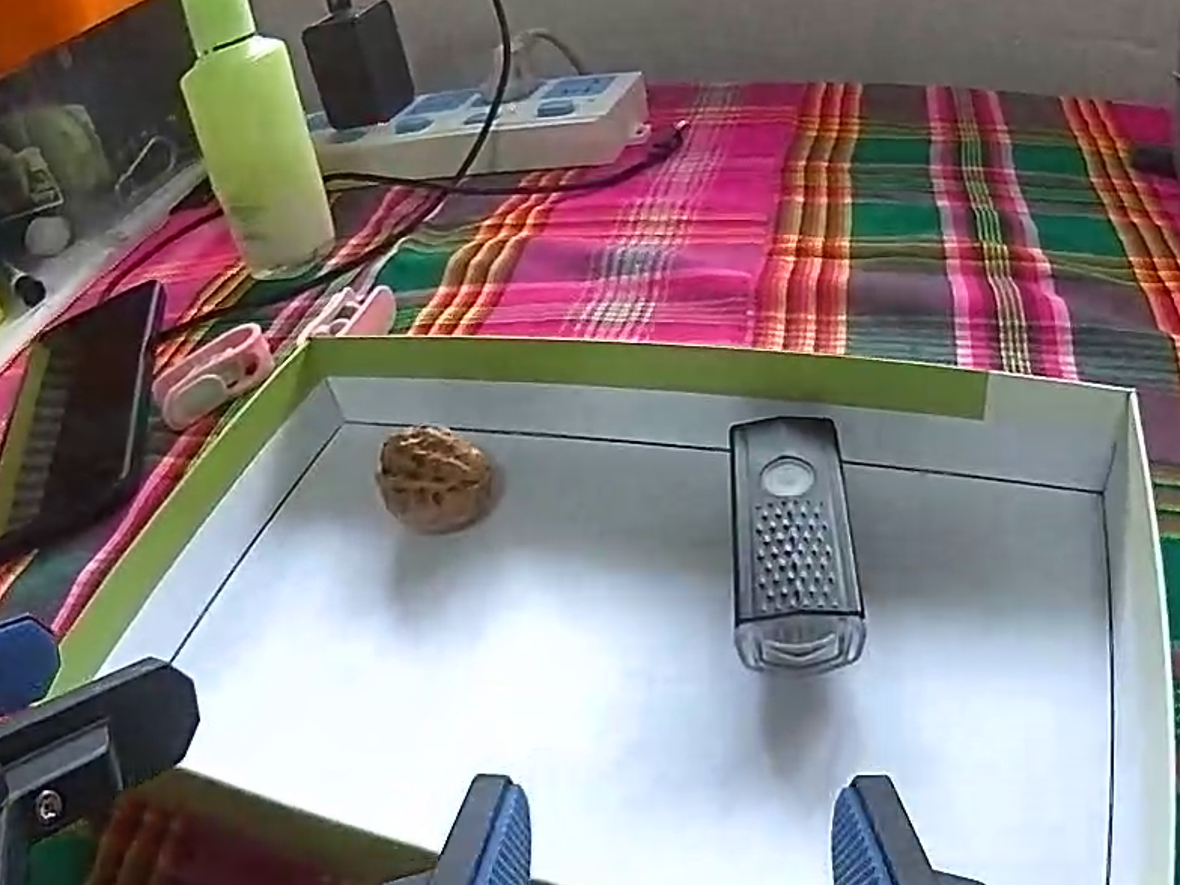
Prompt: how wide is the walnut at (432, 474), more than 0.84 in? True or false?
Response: true

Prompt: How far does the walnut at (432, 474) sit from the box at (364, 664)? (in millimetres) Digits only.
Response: 51

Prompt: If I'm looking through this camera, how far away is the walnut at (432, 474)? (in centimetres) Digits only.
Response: 23.1

